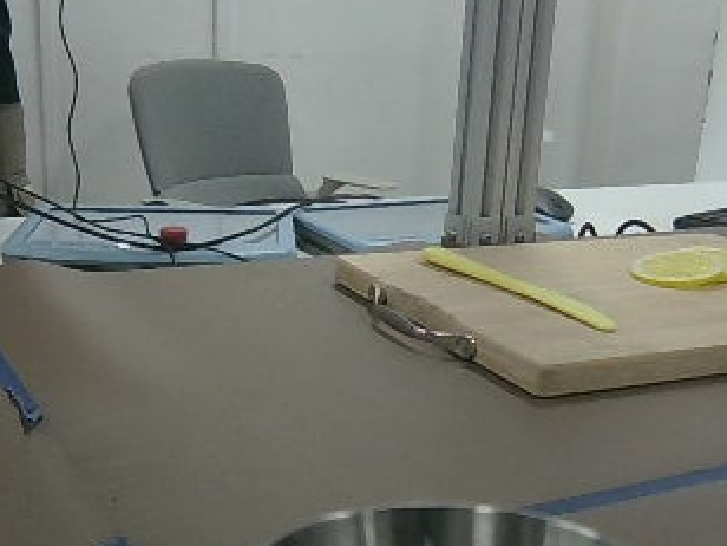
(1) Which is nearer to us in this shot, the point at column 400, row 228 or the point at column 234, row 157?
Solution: point at column 400, row 228
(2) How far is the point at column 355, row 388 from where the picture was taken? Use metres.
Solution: 0.542
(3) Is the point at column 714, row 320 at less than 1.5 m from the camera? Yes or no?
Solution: Yes
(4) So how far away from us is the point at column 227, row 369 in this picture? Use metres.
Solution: 0.561
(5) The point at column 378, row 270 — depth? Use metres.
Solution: 0.698
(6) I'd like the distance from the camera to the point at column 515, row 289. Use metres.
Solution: 0.657
